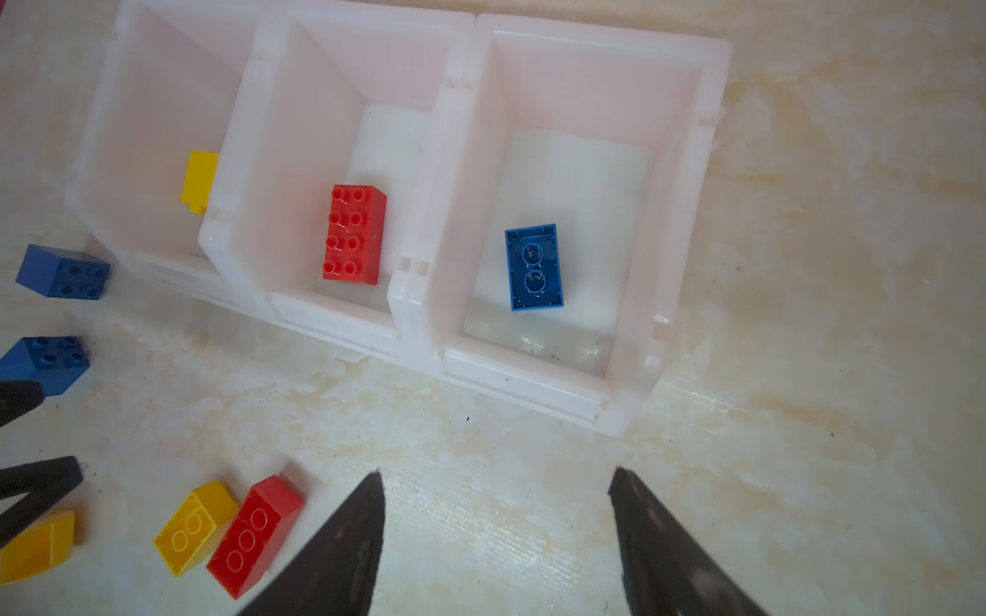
Question: Putting the blue brick at (x=532, y=245) and the yellow brick at (x=193, y=531) in a lunchbox without changing their sideways order in the image, on which side does the yellow brick at (x=193, y=531) end up: right or left?
A) left
B) right
Answer: A)

Question: When packing items in order from the camera's right side to its left side, would the gripper be packed after the yellow brick at (x=193, y=531)?
A) no
B) yes
Answer: A)

Question: After applying np.flipud to the image, which would appear lower, the blue brick at (x=532, y=245) or the yellow brick at (x=193, y=531)?
A) the blue brick
B) the yellow brick
Answer: A)

